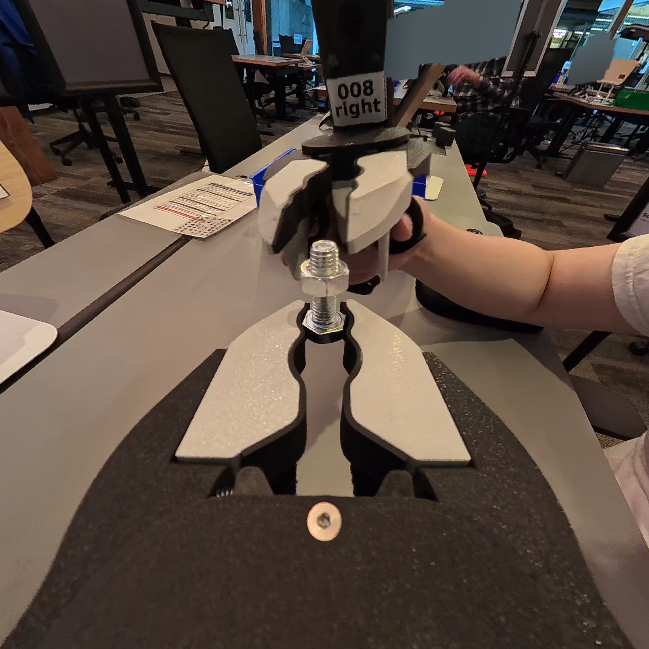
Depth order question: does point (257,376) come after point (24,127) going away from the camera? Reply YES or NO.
NO.
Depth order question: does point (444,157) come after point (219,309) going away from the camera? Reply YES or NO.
YES.
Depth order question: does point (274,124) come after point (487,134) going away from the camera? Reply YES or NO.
YES.
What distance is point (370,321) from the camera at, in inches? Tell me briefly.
4.4 inches from the camera.
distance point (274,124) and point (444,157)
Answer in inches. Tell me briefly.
approx 165.7 inches
